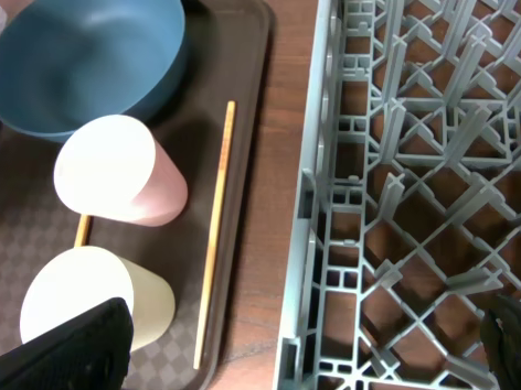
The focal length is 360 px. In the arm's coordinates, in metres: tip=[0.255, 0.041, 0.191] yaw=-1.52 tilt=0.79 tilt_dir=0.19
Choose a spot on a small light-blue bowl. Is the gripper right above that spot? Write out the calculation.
Small light-blue bowl: at (86, 61)
Where the gripper would land: (334, 328)
Gap right in the picture: about -0.266 m
Gap up in the picture: about 0.274 m
Picture right, in the arm's axes = (cos(yaw), sin(yaw)) = (cos(-1.52), sin(-1.52)) = (0.051, -0.999)
Picture up, in the arm's axes = (-sin(yaw), cos(yaw)) = (0.999, 0.051)
Move = gap right * picture right + gap up * picture up = -0.266 * (0.051, -0.999) + 0.274 * (0.999, 0.051) = (0.260, 0.280) m
Goal = tip + move = (0.255, 0.041) + (0.260, 0.280) = (0.515, 0.321) m
Distance to move = sqrt(0.260^2 + 0.280^2) = 0.382 m
Lined up (within 0.02 m)? 0.382 >= 0.02, so no
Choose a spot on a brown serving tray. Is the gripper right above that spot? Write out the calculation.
Brown serving tray: at (12, 224)
Where the gripper would land: (334, 328)
Gap right in the picture: about -0.310 m
Gap up in the picture: about 0.091 m
Picture right, in the arm's axes = (cos(yaw), sin(yaw)) = (cos(-1.52), sin(-1.52)) = (0.051, -0.999)
Picture up, in the arm's axes = (-sin(yaw), cos(yaw)) = (0.999, 0.051)
Move = gap right * picture right + gap up * picture up = -0.310 * (0.051, -0.999) + 0.091 * (0.999, 0.051) = (0.075, 0.314) m
Goal = tip + move = (0.255, 0.041) + (0.075, 0.314) = (0.330, 0.355) m
Distance to move = sqrt(0.075^2 + 0.314^2) = 0.323 m
Lined up (within 0.02 m)? 0.323 >= 0.02, so no
